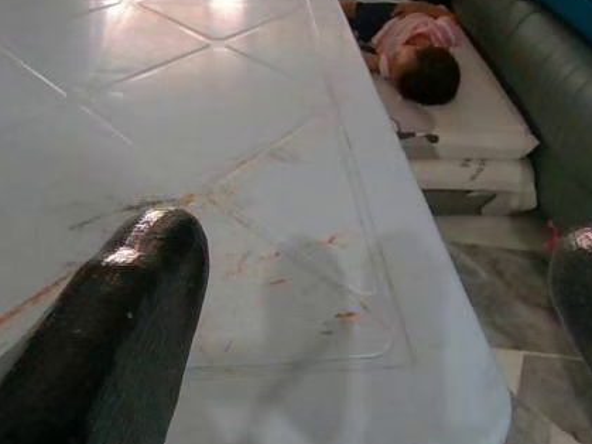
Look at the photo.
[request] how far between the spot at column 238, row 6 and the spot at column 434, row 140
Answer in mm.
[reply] The direct distance between the spot at column 238, row 6 and the spot at column 434, row 140 works out to 759 mm.
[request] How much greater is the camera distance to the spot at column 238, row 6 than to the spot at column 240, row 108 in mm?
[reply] Along the optical axis, the spot at column 238, row 6 is offset behind the spot at column 240, row 108 by 136 mm.
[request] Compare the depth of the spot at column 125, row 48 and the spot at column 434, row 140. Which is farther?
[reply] In this photo, of the spot at column 125, row 48 and the spot at column 434, row 140, the more distant one is the spot at column 434, row 140.
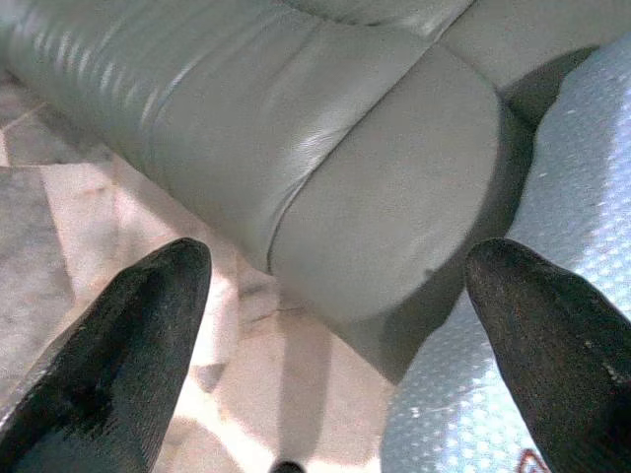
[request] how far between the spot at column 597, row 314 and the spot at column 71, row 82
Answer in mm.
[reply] The direct distance between the spot at column 597, row 314 and the spot at column 71, row 82 works out to 423 mm.
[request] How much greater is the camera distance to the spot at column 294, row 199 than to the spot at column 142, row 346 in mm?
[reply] Along the optical axis, the spot at column 294, row 199 is offset behind the spot at column 142, row 346 by 243 mm.
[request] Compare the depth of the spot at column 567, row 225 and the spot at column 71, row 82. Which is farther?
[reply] In this photo, of the spot at column 567, row 225 and the spot at column 71, row 82, the more distant one is the spot at column 71, row 82.
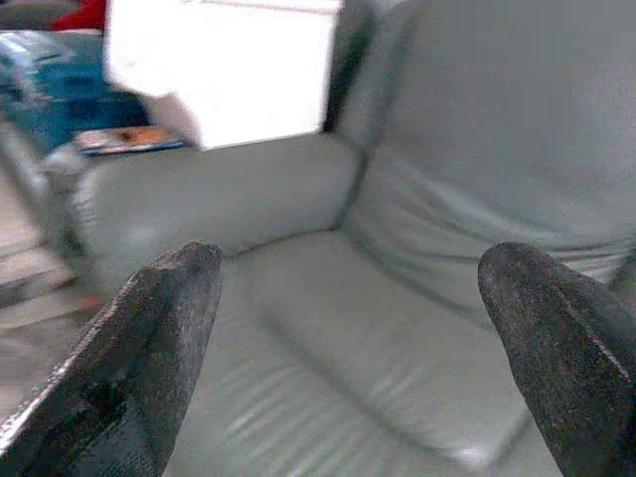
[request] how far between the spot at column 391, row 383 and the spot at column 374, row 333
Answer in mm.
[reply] The direct distance between the spot at column 391, row 383 and the spot at column 374, row 333 works out to 83 mm.
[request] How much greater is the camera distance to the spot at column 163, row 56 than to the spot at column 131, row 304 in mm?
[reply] Along the optical axis, the spot at column 163, row 56 is offset behind the spot at column 131, row 304 by 606 mm.
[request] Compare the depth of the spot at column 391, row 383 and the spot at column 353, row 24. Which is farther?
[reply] In this photo, of the spot at column 391, row 383 and the spot at column 353, row 24, the more distant one is the spot at column 353, row 24.
